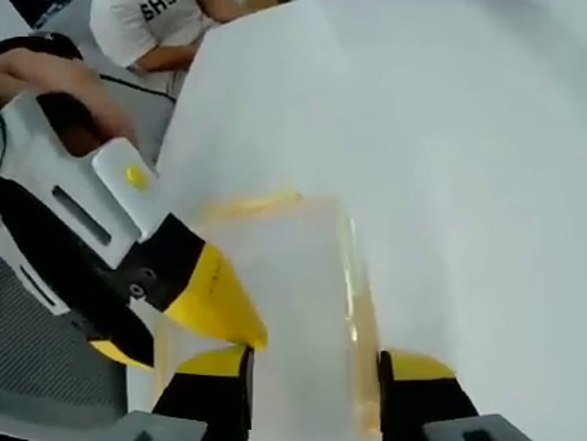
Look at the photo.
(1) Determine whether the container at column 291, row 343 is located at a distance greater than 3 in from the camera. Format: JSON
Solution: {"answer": true}
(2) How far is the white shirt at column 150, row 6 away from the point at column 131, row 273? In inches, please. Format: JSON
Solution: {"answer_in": 31.0}
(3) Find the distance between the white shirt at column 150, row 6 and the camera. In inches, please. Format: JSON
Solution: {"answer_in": 21.5}
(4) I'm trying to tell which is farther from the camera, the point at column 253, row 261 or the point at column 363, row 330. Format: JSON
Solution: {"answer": "point at column 253, row 261"}
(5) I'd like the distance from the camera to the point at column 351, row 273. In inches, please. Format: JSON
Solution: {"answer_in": 8.1}
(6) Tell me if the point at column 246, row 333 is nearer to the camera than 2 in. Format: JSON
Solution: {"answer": false}
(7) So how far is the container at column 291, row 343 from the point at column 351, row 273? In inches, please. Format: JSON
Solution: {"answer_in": 2.6}
